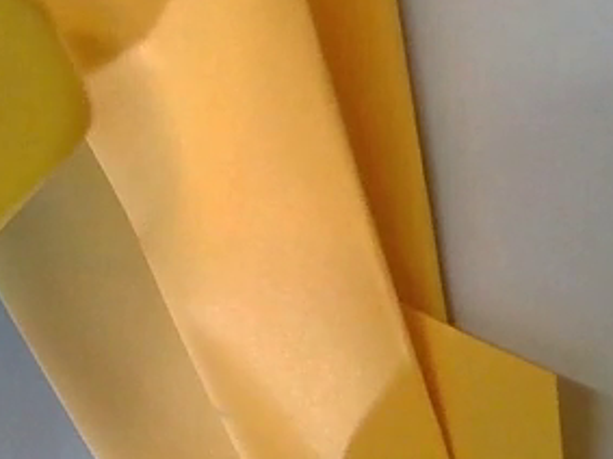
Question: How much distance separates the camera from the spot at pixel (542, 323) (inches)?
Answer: Close to 2.8 in.

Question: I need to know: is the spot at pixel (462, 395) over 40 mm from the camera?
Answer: yep

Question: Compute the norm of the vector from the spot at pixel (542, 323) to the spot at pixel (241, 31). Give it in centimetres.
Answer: They're about 3.9 cm apart.

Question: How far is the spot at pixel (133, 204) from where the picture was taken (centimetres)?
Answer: Roughly 10.3 cm from the viewpoint.

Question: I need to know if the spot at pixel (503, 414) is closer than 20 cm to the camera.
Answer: yep

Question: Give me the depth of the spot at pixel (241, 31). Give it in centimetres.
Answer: About 8.1 cm from the camera.

